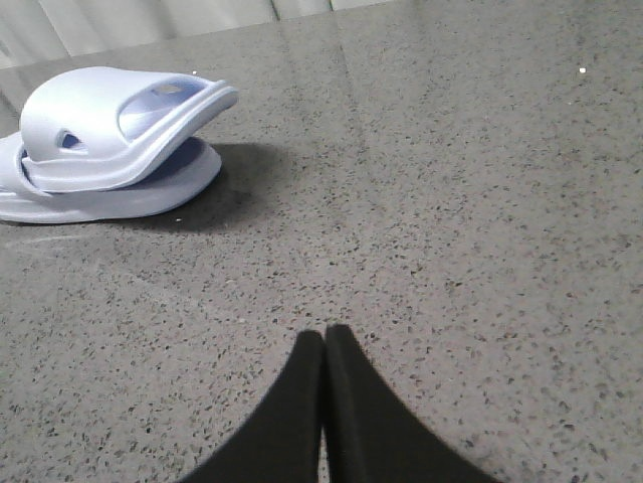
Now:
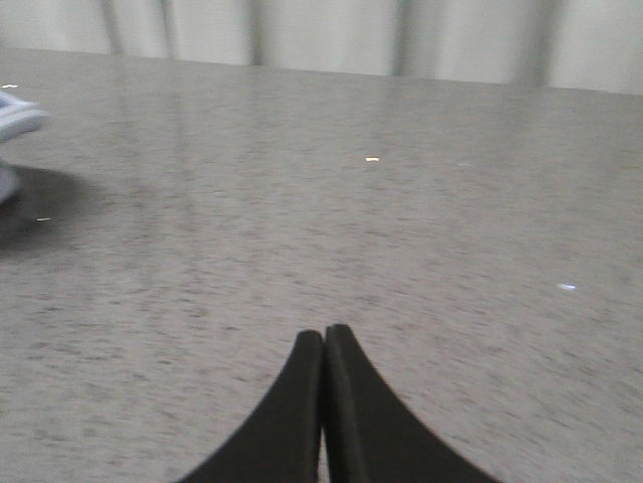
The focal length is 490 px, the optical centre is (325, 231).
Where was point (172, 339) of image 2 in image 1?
[394, 296]
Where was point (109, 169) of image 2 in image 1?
[296, 134]
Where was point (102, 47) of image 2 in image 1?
[264, 17]
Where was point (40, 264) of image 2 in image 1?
[258, 232]
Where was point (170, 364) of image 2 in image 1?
[398, 321]
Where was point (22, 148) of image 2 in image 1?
[219, 127]
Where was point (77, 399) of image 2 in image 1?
hidden
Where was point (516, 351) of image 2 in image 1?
out of view
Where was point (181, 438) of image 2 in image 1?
[427, 396]
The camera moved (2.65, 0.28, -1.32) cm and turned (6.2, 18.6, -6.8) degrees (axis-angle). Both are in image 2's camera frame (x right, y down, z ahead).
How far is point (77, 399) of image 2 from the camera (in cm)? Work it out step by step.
In image 1: hidden, so can't triangulate
Depth ~ 21.3 cm
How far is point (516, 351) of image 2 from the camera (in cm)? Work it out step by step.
In image 1: out of view, so can't triangulate
Depth ~ 24.1 cm
